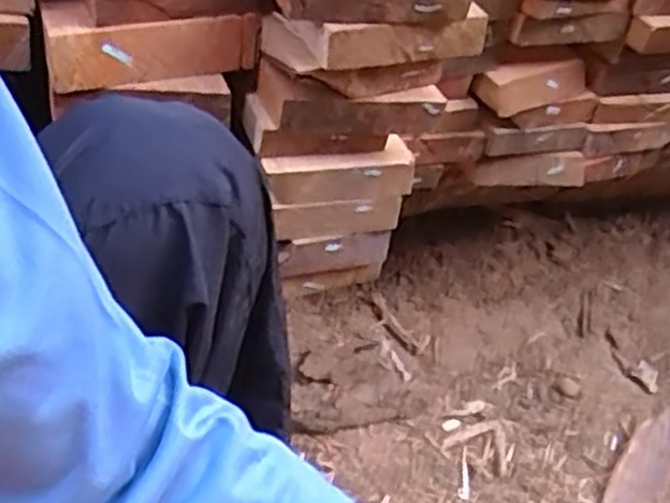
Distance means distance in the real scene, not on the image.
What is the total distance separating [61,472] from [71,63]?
0.313 meters

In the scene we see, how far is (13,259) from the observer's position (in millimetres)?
266

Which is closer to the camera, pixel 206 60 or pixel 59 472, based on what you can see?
pixel 59 472

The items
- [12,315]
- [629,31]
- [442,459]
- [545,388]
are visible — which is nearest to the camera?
[12,315]

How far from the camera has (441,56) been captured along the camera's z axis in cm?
55.7

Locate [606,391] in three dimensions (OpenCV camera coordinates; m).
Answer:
(0.313, 0.160, 0.966)

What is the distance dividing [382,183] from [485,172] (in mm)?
239

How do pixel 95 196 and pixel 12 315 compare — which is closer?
pixel 12 315

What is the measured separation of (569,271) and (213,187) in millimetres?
818

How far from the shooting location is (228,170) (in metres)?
0.366

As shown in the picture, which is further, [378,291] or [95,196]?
[378,291]

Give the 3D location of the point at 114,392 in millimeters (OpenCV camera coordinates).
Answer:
(-81, 51, 291)

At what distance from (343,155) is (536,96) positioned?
0.870 feet

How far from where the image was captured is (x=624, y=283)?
1.098 m

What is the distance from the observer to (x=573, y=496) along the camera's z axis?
85.9 cm

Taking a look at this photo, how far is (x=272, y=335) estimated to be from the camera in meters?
0.449

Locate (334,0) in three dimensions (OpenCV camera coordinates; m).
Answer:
(-0.001, -0.160, 0.499)

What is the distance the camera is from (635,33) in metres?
0.774

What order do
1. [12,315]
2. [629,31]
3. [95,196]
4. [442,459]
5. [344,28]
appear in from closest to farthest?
[12,315] < [95,196] < [344,28] < [629,31] < [442,459]

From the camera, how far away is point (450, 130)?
2.556 ft

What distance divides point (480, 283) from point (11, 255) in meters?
0.837

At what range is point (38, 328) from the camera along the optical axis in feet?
0.874

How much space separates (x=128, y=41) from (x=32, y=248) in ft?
0.945
